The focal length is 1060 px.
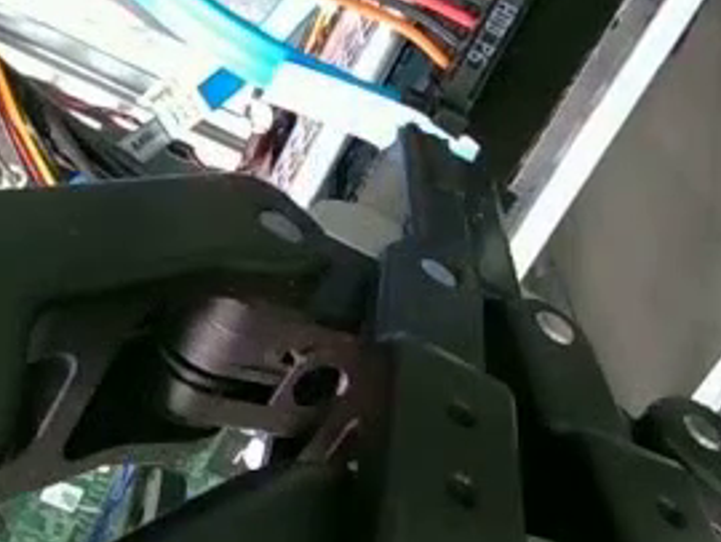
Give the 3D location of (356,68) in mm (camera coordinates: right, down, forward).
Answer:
(-1, -35, 184)

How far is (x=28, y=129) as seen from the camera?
10.28 inches

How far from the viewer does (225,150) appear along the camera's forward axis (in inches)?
11.70

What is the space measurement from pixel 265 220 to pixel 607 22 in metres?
0.085

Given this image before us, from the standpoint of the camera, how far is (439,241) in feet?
0.423

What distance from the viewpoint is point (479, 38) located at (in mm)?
163

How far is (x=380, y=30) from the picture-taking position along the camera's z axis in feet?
0.585

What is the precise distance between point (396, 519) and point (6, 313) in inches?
1.32

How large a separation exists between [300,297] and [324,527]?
0.109 feet

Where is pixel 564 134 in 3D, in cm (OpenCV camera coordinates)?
(3.5, -2.3, 18.1)

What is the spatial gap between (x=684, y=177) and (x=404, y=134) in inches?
5.37

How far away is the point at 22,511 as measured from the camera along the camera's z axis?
382 mm

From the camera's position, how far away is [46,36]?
0.320 m

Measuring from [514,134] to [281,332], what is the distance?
0.082 m

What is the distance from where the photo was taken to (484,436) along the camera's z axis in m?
0.092

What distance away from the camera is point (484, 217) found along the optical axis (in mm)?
144

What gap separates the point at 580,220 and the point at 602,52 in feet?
0.518

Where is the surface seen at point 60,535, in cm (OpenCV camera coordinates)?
(-11.0, 9.7, 38.7)
